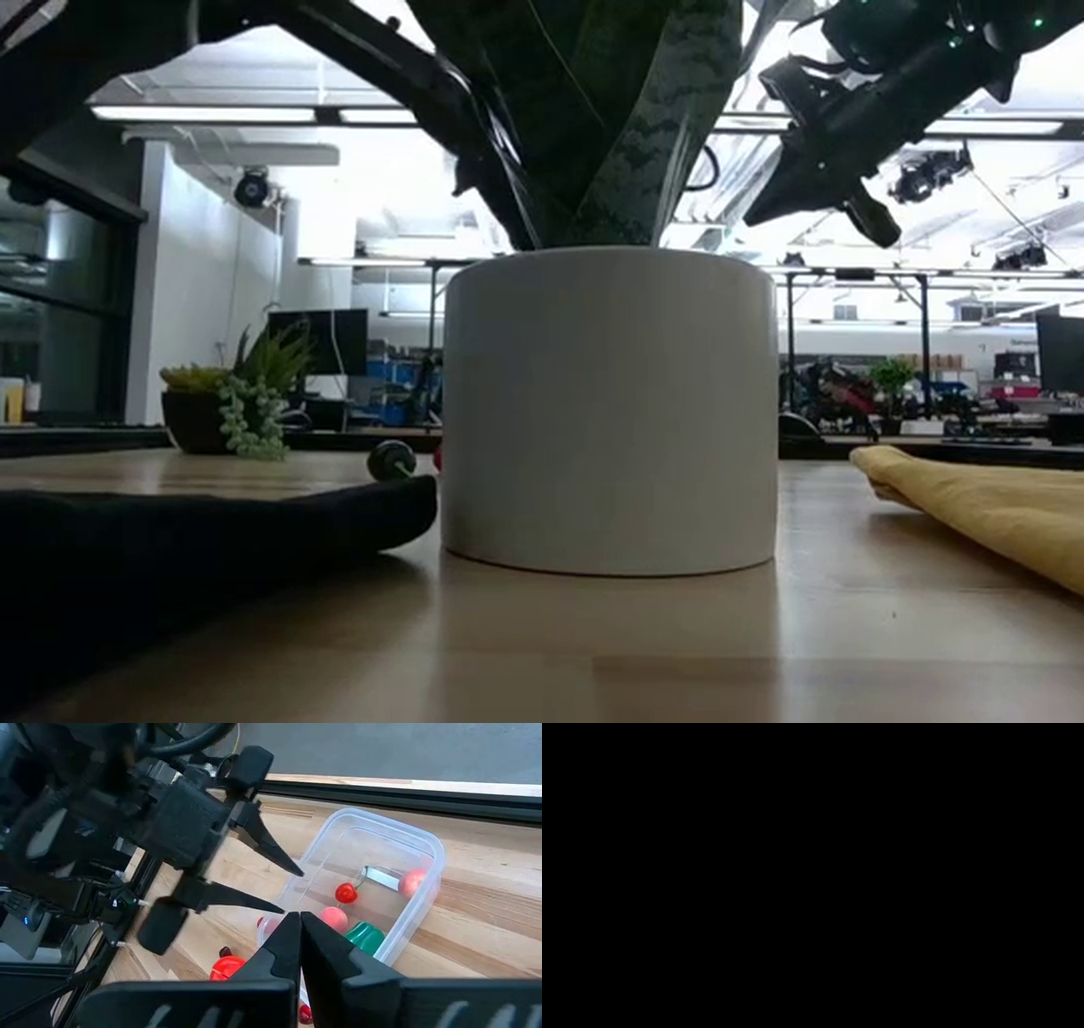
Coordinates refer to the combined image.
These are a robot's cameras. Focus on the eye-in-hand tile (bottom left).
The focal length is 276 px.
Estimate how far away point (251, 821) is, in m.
0.23
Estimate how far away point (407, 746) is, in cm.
136.8
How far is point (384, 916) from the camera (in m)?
0.30
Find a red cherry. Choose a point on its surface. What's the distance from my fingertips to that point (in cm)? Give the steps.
Where the fingertips would meet: at (303, 922), depth: about 10.9 cm
Red cherry: at (346, 892), depth: about 31.6 cm
Forward = object depth - fingertip depth = 31.6 - 10.9 = 20.7 cm
Right of the fingertips: about 6.9 cm
Down from the fingertips: about 0.1 cm
Distance = sqrt(forward^2 + right^2 + down^2) = sqrt(20.7^2 + 6.9^2 + 0.1^2) = 21.8 cm
